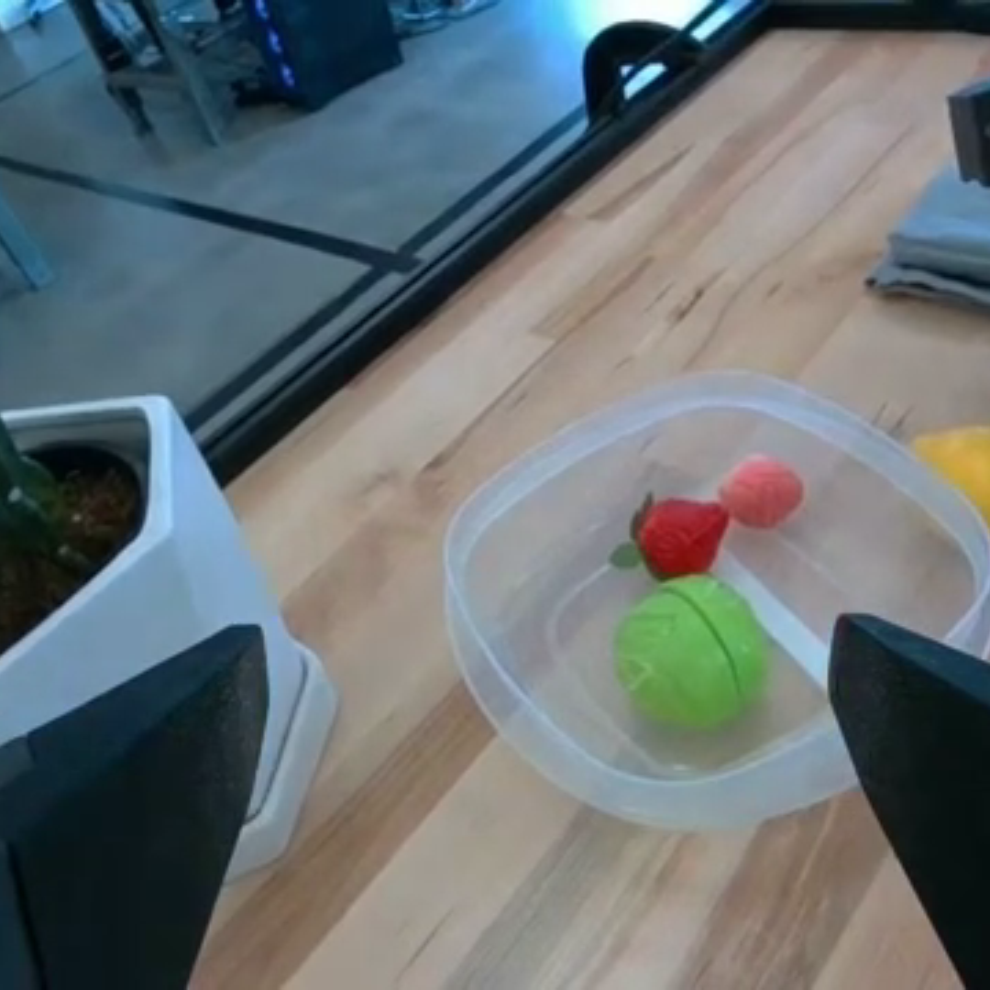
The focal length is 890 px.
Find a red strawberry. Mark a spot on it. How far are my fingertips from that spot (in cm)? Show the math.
Where the fingertips would meet: at (545, 659), depth ≈ 11.0 cm
Red strawberry: at (680, 537), depth ≈ 34.4 cm
Forward = object depth − fingertip depth = 34.4 − 11.0 = 23.4 cm
Right of the fingertips ≈ 7.4 cm
Down from the fingertips ≈ -0.6 cm
Total distance = √(forward² + right² + down²) = √(23.4² + 7.4² + (-0.6)²) = 24.5 cm
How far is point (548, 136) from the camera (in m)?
2.899
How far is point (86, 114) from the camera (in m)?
4.406
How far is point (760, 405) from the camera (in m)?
0.364
